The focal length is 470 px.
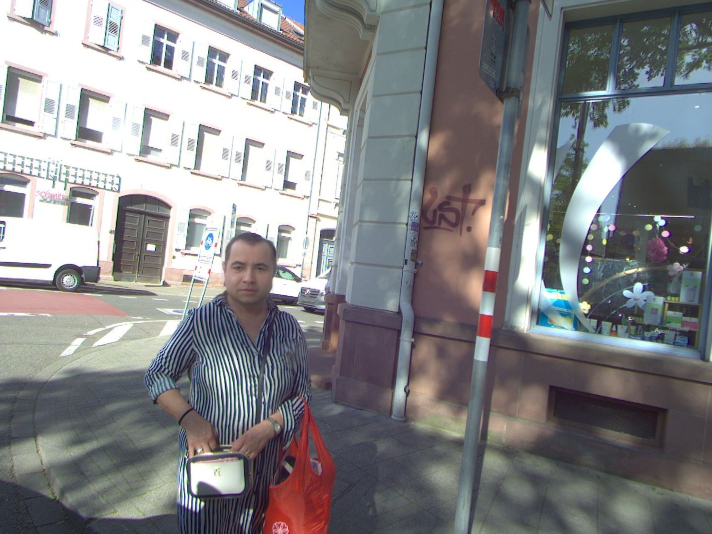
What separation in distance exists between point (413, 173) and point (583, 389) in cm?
223

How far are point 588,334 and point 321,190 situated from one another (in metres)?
22.3

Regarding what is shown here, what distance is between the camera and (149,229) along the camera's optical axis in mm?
20021

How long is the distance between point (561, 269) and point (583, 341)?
23.4 inches

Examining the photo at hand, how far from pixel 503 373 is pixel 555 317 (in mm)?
651

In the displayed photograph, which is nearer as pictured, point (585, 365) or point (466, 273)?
point (585, 365)

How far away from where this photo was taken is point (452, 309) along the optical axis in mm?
4299

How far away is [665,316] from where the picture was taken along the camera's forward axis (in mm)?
3965

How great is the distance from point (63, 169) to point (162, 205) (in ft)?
13.3

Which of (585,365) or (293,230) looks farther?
(293,230)

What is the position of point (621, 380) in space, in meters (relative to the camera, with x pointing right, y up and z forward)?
(1.97, -0.81, 3.64)

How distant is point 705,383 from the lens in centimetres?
342

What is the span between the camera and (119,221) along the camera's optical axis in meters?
19.2

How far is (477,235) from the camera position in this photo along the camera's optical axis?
425 centimetres

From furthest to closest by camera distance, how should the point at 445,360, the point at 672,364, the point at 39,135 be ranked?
1. the point at 39,135
2. the point at 445,360
3. the point at 672,364

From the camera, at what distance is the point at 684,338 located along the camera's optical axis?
12.6 feet

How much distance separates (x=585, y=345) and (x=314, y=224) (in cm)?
2191

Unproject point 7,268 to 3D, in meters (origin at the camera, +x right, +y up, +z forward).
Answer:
(-9.46, -0.03, 12.34)

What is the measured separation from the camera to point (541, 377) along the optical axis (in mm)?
3891

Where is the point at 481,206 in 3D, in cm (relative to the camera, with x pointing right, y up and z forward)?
(109, 50, 421)

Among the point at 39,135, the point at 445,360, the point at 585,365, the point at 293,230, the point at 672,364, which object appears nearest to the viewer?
the point at 672,364

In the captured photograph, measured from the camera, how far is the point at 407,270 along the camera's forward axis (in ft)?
14.4
